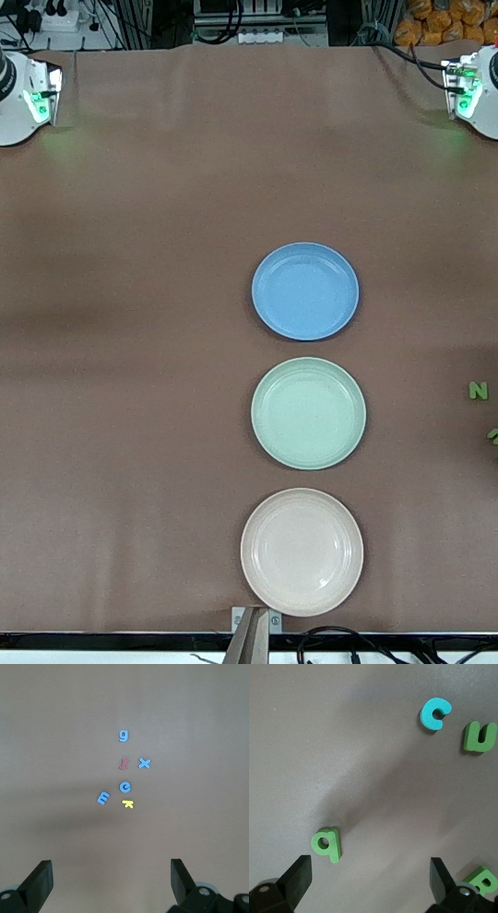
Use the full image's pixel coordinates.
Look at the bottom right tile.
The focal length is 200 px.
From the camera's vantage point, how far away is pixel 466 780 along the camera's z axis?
0.592ft

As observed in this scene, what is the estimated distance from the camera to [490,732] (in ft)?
0.541

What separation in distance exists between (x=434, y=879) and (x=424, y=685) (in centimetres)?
15.3

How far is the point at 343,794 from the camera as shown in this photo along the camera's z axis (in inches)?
7.41

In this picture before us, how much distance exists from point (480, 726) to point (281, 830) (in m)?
0.207

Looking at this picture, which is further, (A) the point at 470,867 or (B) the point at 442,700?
(A) the point at 470,867

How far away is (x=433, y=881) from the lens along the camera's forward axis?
0.137 metres

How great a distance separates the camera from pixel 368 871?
20.1 cm

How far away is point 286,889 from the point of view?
0.382 feet

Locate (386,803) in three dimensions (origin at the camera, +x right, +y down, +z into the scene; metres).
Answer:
(0.012, 0.014, 0.188)

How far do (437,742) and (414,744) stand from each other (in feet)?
0.068

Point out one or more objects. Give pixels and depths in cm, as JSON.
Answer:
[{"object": "green letter", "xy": [327, 843], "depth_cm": 19.9}]

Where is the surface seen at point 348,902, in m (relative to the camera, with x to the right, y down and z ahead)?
(-0.026, 0.118, 0.208)

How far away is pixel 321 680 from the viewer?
17.2 cm

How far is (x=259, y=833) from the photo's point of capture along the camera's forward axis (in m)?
0.199

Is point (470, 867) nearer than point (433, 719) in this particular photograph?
No
